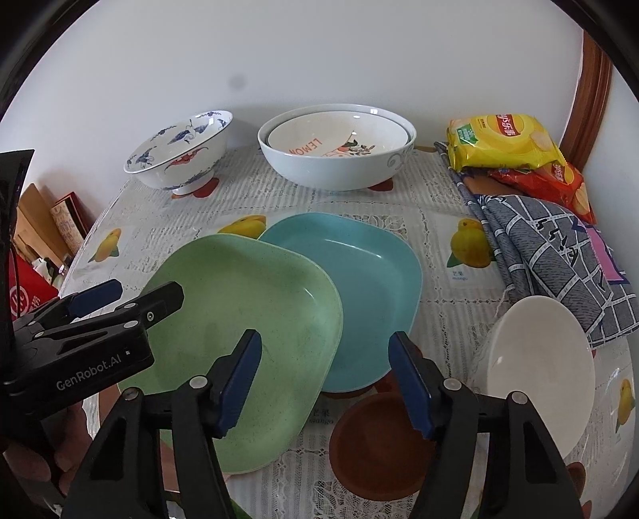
By my estimate, point (504,123) is 236 mm from the camera.
By my estimate, point (379,326) is 184 mm from the camera.
By my estimate, point (445,362) is 168 mm from the camera.
